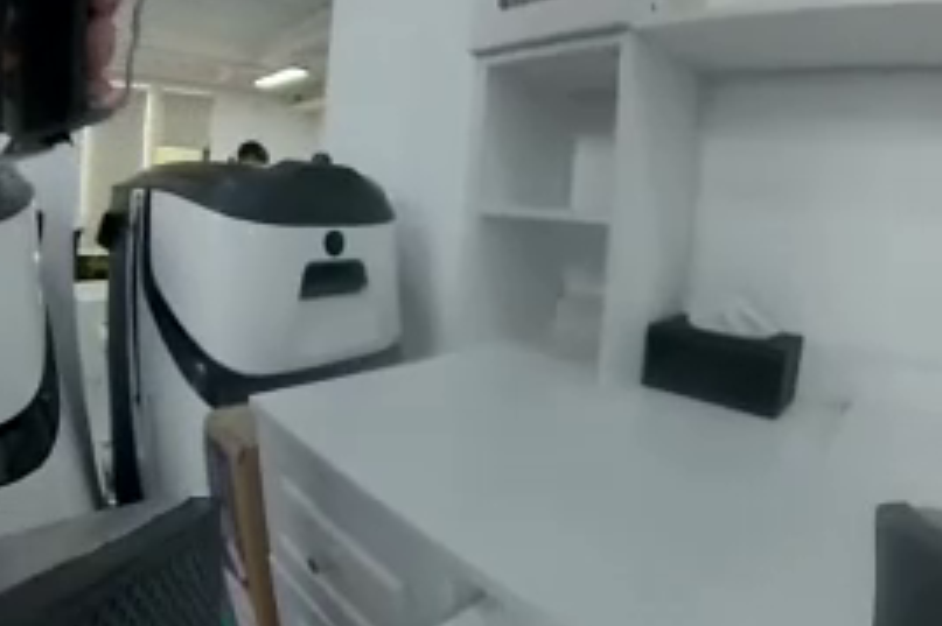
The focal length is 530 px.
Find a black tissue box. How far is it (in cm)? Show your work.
Location: (723, 365)
Opposite edges: (644, 336), (796, 376)
Size in the image = √((796 - 644)² + (376 - 336)²) = 157 px
Actual size ≈ 22.2 cm
Depth = focal length · actual size / size in the image = 530 · 22.2 / 157 = 74.9 cm
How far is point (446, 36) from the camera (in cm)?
126.2
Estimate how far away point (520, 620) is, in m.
0.396
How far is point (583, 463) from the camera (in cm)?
52.7
